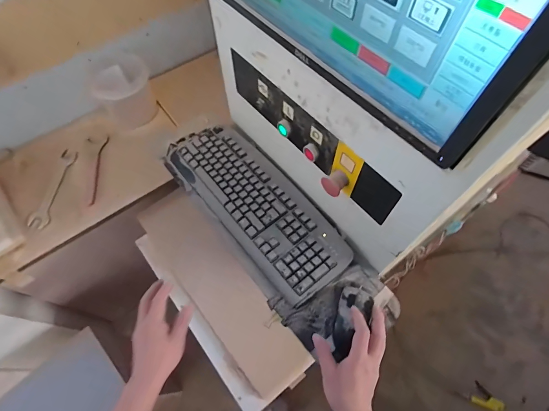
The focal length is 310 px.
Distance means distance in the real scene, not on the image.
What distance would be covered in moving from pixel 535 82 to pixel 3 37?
105.2 cm

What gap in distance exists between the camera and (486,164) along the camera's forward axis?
29.6 centimetres

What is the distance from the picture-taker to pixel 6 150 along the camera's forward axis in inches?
35.16

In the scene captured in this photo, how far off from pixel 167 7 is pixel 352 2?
809mm

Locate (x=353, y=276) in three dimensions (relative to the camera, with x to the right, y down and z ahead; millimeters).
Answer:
(150, 137, 593)

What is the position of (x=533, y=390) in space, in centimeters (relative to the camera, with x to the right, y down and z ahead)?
(107.1, 77.0, 129.8)

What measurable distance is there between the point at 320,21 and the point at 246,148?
37.8 centimetres

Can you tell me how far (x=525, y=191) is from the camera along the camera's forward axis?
1.63m

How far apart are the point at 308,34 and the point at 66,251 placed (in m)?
1.00

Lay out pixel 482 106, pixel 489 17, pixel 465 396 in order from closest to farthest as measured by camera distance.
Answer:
pixel 489 17, pixel 482 106, pixel 465 396

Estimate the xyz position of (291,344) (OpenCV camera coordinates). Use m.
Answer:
(0.038, 0.323, 0.707)

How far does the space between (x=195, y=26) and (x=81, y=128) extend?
481 millimetres

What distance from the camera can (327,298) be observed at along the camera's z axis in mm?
575

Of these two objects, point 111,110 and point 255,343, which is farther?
point 111,110

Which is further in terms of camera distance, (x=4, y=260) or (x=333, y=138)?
(x=4, y=260)

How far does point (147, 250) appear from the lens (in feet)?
2.80

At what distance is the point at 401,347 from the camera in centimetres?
150.8

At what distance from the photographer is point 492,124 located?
0.891 ft

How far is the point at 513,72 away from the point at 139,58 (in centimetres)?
101.2

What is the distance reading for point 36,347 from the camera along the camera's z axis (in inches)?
37.48

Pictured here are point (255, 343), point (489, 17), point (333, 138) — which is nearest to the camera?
point (489, 17)

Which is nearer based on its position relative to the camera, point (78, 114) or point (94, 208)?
point (94, 208)

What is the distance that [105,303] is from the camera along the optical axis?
1124 millimetres
